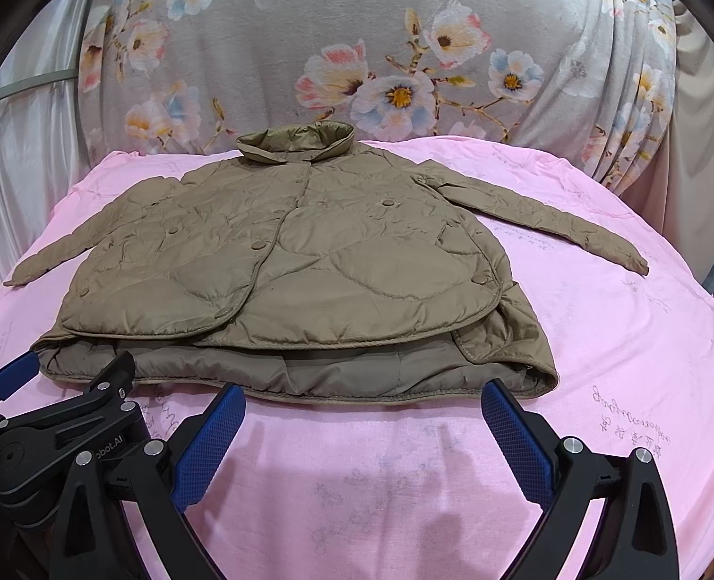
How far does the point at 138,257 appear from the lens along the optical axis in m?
0.269

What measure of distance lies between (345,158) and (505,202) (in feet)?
1.004

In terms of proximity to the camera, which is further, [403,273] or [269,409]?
[403,273]

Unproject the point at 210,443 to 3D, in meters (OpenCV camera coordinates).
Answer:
(-0.048, 0.049, 0.076)

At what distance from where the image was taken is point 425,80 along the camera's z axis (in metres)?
0.569

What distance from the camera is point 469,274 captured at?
229mm

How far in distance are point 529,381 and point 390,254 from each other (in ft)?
0.481

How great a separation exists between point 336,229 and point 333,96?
1.780ft

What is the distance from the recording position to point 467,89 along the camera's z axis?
0.576m

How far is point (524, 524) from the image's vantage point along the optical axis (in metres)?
0.099

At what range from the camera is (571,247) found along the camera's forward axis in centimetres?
35.5

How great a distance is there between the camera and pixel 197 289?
0.198 meters

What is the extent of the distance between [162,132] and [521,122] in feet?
3.316

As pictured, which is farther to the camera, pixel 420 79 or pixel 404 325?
pixel 420 79

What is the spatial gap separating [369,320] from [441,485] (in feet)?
0.353

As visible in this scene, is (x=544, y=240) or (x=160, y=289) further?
(x=544, y=240)

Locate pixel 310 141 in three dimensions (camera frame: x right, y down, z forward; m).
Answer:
(-0.103, -0.326, 0.575)

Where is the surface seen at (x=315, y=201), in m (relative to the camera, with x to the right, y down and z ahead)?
(-0.051, -0.108, 0.345)

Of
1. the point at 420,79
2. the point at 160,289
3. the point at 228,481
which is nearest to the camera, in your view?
the point at 228,481

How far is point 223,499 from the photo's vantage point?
11.4cm

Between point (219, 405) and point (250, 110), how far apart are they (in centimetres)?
76.1

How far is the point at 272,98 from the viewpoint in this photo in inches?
23.32

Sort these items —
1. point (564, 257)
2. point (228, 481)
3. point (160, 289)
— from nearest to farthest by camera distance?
point (228, 481) → point (160, 289) → point (564, 257)
